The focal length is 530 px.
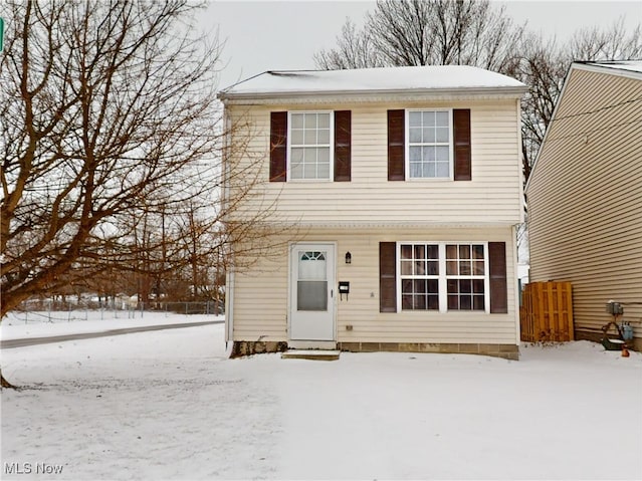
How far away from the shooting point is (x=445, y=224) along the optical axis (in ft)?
33.7

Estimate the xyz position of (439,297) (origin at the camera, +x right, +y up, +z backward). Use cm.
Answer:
(237, -115, -1061)

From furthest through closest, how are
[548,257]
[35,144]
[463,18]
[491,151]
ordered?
[463,18], [548,257], [491,151], [35,144]

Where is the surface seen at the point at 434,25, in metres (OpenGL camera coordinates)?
(4.92, 9.32, -22.98)

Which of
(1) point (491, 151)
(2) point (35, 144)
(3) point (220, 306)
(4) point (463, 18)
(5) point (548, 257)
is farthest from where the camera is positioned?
(3) point (220, 306)

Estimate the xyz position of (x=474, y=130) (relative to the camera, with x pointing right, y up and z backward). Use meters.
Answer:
(3.00, 2.16, -10.36)

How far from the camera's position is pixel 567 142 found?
14.5 meters

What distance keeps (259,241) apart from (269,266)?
1.85 feet

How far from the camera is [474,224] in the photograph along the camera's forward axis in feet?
33.6

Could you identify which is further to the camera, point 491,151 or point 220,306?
point 220,306

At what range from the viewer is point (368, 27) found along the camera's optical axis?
24.5m

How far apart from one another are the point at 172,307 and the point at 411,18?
22.1 m

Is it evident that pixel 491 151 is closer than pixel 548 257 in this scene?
Yes

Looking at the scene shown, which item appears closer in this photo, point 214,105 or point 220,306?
point 214,105

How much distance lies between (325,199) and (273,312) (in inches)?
99.5

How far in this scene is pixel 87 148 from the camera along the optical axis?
6542 millimetres

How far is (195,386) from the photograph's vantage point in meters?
7.69

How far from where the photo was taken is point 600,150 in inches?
495

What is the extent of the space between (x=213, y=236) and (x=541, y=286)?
32.1ft

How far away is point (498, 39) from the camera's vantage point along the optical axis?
2293 cm

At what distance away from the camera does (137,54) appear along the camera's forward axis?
7.22 metres

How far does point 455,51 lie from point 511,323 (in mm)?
16045

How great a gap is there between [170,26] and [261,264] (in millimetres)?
4960
